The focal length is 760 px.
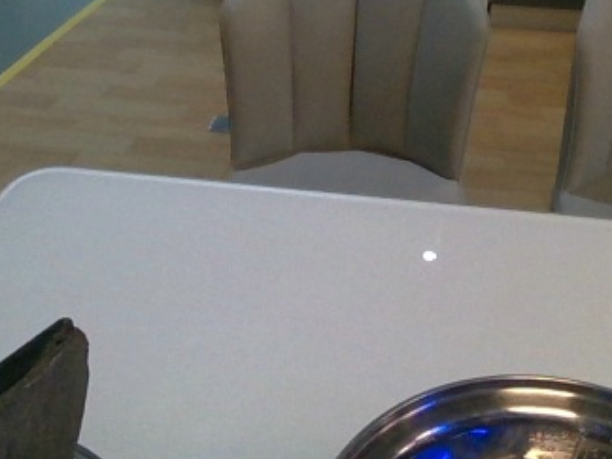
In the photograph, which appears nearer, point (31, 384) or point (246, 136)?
point (31, 384)

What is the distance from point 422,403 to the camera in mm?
383

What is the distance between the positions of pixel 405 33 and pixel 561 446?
1114mm

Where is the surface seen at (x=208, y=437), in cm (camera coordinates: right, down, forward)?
(-6.9, 14.7, 54.5)

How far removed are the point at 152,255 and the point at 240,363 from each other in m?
0.17

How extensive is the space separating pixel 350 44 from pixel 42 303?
92.9cm

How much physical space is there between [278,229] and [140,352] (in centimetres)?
20.7

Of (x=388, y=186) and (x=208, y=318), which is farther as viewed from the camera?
(x=388, y=186)

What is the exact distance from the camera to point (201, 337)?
639 mm

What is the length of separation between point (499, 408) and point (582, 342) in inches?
11.21

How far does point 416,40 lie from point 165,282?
2.823 ft

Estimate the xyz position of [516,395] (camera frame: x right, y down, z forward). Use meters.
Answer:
(0.107, 0.084, 0.384)

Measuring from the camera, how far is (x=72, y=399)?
97mm

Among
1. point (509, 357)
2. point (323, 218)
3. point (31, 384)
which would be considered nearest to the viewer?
point (31, 384)

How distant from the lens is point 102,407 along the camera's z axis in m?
0.57

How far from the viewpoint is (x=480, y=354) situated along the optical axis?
621 mm

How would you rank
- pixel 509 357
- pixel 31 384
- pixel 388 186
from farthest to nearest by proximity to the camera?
pixel 388 186
pixel 509 357
pixel 31 384

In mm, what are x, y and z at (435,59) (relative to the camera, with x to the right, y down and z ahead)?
(237, -311, 1360)

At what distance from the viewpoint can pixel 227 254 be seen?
73.6 cm

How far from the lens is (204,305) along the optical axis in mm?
672

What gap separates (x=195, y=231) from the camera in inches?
30.19

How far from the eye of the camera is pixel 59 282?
70.1 centimetres

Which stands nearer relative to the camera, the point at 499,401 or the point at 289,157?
the point at 499,401
